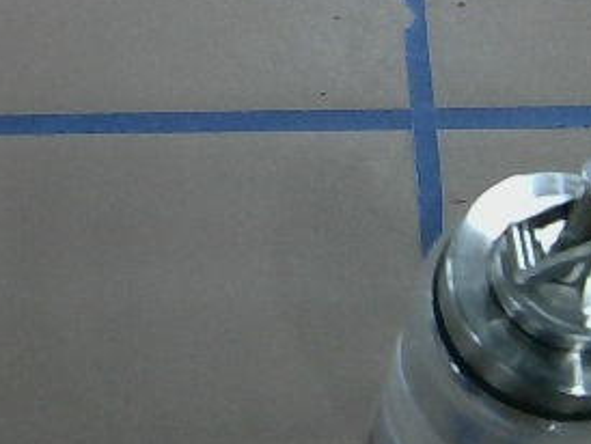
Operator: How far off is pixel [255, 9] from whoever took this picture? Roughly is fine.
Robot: Maybe 44 centimeters.
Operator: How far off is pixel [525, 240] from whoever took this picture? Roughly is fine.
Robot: Maybe 25 centimeters.
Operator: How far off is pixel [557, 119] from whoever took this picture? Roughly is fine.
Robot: Maybe 42 centimeters.
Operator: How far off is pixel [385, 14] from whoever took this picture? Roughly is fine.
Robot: Maybe 44 centimeters.
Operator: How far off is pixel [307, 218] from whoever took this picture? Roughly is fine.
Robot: Maybe 39 centimeters.
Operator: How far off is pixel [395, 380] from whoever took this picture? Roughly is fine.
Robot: Maybe 31 centimeters.
